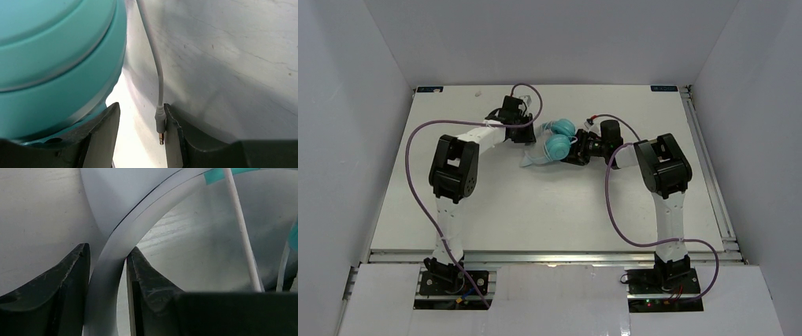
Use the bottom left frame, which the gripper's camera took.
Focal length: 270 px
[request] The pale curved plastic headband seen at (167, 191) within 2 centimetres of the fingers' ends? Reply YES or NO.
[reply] NO
